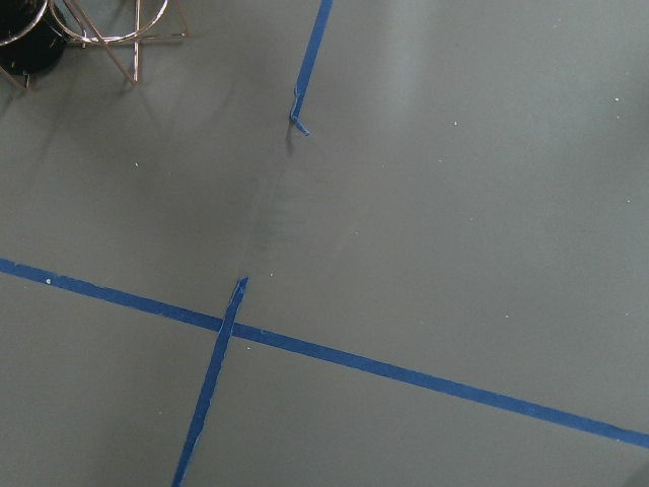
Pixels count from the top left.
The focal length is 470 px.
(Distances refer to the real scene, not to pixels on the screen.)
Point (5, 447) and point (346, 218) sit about two hundred ninety-three millimetres from each other.
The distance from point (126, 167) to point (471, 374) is three hundred ten millimetres.
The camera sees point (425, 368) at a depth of three hundred fifty-one millimetres.
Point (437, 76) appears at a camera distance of four hundred three millimetres.
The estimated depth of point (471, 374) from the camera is three hundred fifty-two millimetres.
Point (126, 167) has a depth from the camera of three hundred seventy-two millimetres.
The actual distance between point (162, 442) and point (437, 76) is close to three hundred sixty millimetres.
